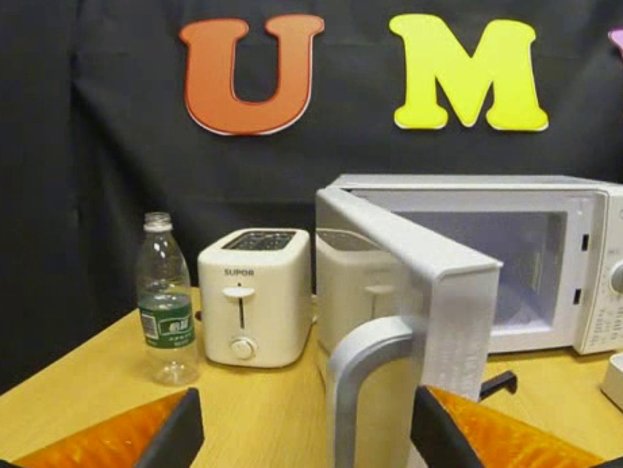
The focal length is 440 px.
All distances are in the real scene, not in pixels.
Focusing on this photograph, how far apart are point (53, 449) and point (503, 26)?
1.027m

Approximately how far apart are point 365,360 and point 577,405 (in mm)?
346

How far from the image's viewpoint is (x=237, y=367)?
1.619 feet

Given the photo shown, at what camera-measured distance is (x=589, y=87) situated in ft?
2.467

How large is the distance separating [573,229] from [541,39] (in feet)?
2.090

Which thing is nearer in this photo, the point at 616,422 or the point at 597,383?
the point at 616,422

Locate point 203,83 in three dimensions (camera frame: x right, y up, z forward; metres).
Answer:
(-0.223, 0.346, 0.813)

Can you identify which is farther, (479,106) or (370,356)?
(479,106)

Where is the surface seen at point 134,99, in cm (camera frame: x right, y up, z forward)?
(-36.7, 30.9, 79.6)

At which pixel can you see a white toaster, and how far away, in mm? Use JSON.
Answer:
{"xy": [254, 298], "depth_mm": 478}

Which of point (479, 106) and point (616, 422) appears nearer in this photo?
point (616, 422)

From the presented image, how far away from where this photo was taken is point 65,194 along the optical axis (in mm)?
786

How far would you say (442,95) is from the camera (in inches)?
32.10

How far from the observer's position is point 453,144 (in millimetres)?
828

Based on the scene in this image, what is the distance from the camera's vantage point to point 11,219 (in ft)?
2.213

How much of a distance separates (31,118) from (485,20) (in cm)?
97.6

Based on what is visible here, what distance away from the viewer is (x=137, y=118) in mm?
803

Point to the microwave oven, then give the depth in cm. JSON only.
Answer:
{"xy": [543, 260], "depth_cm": 48.1}

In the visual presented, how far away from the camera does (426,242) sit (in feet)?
0.637

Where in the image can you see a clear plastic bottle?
(166,318)
